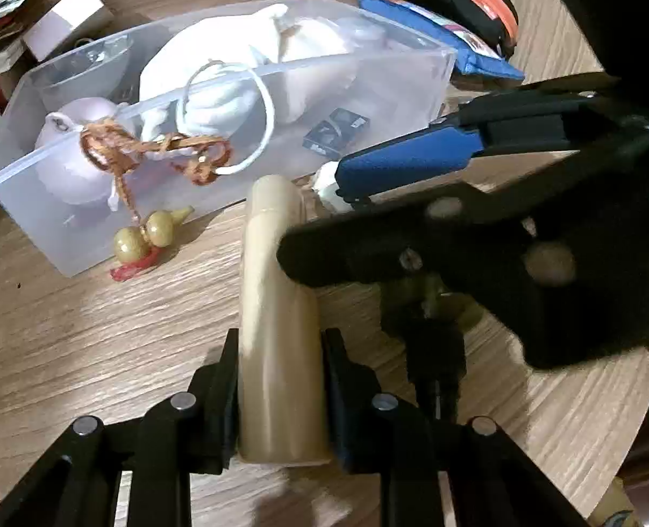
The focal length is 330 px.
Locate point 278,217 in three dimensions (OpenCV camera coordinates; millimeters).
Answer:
(-16, -16, 114)

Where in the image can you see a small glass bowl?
[87,70]

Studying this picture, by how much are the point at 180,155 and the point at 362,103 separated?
107 mm

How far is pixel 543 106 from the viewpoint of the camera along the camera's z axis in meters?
0.087

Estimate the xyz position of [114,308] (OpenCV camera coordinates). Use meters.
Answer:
(-0.095, 0.021, 0.127)

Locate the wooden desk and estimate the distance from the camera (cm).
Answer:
(16, 350), 10.4 cm

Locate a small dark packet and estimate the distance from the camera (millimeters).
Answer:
(334, 132), 169 millimeters

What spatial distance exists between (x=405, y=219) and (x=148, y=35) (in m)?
0.242

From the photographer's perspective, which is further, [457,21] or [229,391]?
[457,21]

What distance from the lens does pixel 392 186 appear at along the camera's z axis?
0.128 m

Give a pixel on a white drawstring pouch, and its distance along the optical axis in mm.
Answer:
(232,49), 141 mm

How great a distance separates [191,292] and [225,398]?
7.3cm

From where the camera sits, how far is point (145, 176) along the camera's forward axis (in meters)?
0.120

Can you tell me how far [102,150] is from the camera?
0.285ft

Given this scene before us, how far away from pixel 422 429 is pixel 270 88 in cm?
13.1

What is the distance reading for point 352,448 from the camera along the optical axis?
66mm

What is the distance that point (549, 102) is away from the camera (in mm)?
85

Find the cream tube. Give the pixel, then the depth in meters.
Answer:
(277,317), 0.091 meters

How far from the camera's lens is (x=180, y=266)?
0.145 meters

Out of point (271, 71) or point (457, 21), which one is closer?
point (271, 71)

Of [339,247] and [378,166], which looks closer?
[339,247]

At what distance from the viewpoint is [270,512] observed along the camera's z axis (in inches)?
3.58
